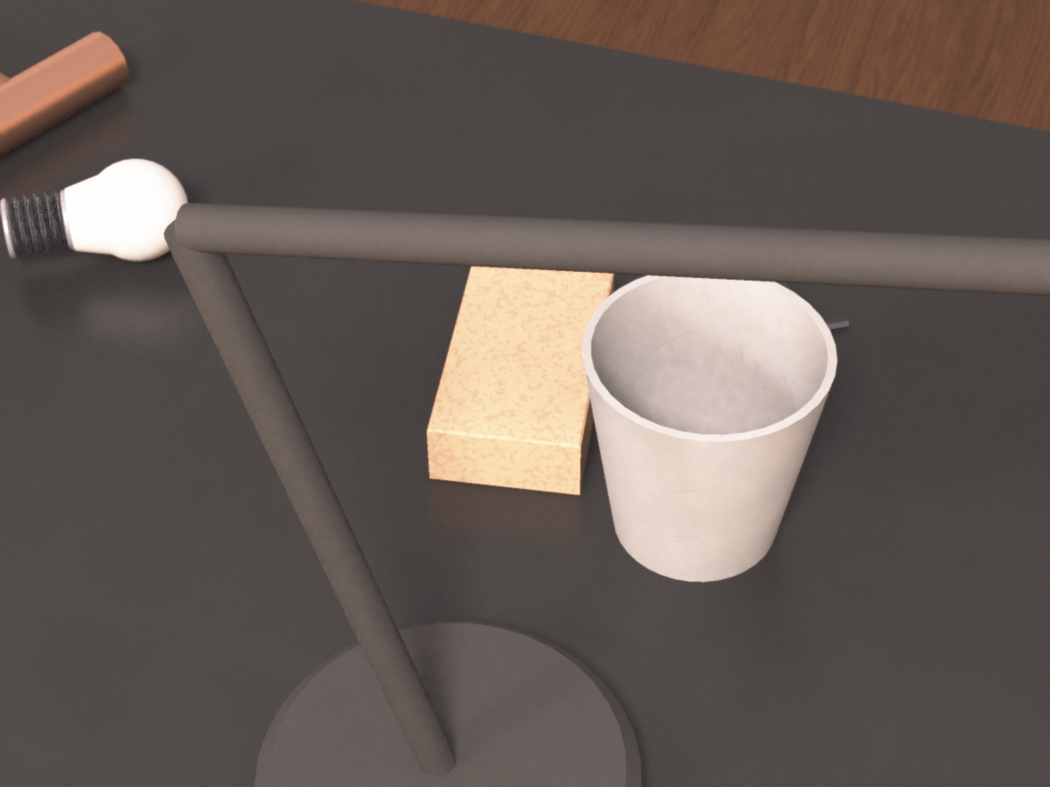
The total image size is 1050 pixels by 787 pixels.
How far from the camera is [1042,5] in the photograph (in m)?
2.26

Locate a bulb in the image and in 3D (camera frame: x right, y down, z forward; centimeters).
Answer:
(100, 214), at (-17.2, -7.2, 77.9)

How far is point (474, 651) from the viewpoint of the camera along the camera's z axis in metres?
0.64

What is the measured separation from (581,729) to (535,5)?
174.4cm

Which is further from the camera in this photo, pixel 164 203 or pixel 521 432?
pixel 164 203

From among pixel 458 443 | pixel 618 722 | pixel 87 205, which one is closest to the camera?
pixel 618 722

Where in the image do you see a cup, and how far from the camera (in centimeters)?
(703, 386), 69.9 centimeters

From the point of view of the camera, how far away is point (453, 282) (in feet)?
2.61

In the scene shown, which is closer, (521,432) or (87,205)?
(521,432)

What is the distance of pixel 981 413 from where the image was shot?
2.426 feet

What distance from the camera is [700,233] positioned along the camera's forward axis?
1.405 ft

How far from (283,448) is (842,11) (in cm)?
184.9

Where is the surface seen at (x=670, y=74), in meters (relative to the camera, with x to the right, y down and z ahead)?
(0.068, -0.149, 0.899)

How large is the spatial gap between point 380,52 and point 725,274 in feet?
1.70

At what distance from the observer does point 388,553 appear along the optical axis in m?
0.69

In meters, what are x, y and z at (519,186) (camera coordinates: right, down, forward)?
(-0.002, -0.090, 0.841)

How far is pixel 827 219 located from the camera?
2.701 ft

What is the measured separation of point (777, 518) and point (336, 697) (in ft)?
0.54

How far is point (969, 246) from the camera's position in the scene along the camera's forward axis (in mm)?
410
